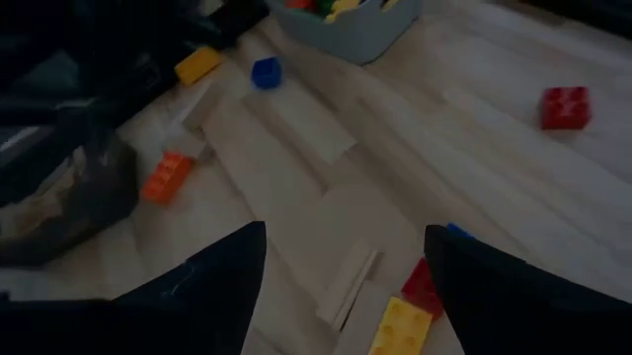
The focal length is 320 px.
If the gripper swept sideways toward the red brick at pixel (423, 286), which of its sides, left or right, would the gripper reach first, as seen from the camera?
left
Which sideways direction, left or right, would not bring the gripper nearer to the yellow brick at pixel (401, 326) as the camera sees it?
left
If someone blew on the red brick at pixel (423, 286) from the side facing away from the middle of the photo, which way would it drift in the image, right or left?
left
